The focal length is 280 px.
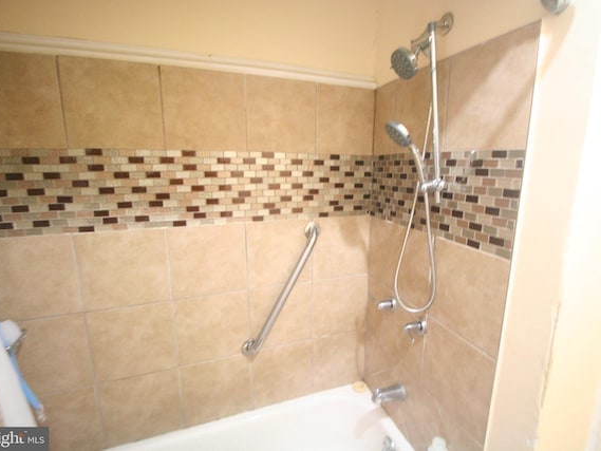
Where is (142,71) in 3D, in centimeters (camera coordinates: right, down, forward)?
(-51, -50, 95)

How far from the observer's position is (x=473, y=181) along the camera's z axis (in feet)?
2.45

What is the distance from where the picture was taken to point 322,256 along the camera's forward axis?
49.3 inches

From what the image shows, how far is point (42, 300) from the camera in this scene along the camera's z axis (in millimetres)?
980

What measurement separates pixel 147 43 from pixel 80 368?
114 centimetres

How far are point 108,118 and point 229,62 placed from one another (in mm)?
441

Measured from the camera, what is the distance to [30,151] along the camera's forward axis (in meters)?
0.91

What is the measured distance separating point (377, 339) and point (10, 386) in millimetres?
1192

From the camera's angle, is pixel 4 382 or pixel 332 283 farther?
pixel 332 283

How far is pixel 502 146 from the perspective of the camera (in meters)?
0.67

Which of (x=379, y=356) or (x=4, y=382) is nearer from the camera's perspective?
(x=4, y=382)

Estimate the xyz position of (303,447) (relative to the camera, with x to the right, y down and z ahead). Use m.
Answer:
(0.02, 1.02, 1.30)

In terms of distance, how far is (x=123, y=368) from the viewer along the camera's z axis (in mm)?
1085

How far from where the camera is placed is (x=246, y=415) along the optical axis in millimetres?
1253

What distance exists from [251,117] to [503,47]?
30.9 inches

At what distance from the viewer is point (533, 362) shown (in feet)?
2.07

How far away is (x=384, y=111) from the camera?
3.70ft

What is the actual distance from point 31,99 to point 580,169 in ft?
4.69

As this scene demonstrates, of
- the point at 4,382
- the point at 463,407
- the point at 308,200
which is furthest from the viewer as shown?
the point at 308,200

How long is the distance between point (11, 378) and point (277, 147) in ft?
3.26

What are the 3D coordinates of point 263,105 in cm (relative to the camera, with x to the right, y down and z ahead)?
(-14, -45, 107)

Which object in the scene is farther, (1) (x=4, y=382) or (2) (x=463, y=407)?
(2) (x=463, y=407)

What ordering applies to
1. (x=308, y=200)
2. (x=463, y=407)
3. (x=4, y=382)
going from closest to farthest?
(x=4, y=382) < (x=463, y=407) < (x=308, y=200)
